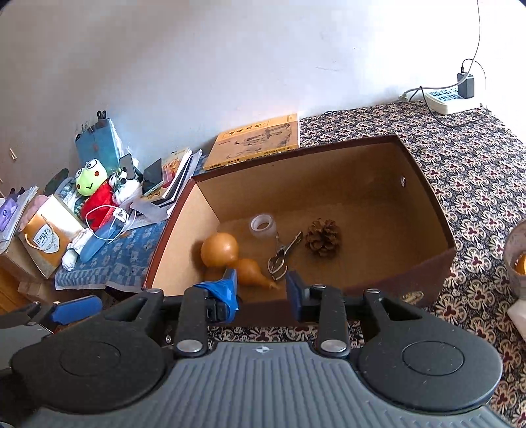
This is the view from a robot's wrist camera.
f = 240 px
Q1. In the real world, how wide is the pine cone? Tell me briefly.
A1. Around 4.4 centimetres, I'd say.

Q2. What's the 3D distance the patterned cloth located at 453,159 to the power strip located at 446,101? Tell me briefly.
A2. Roughly 21.6 centimetres.

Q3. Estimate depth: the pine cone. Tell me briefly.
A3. Roughly 29.6 centimetres from the viewpoint.

